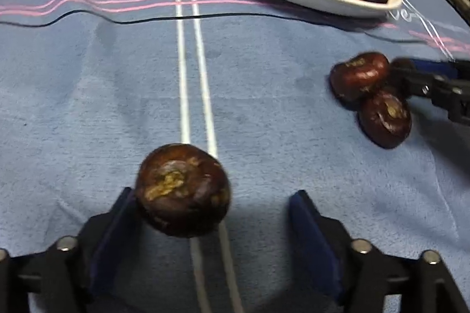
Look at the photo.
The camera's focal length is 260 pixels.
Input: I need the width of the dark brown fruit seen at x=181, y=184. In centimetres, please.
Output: 4.2 centimetres
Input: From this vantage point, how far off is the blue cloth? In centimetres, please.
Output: 12.7 centimetres
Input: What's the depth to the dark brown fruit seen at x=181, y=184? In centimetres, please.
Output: 10.4 centimetres
